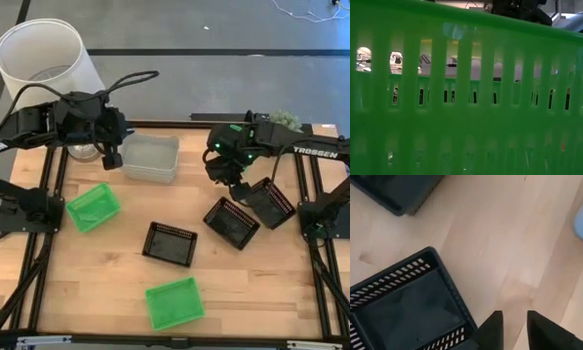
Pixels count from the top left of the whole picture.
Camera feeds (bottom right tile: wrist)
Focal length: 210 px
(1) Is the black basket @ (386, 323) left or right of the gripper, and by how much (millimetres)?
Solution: Left by 143 millimetres.
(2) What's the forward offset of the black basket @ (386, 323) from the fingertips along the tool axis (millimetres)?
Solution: 126 millimetres.
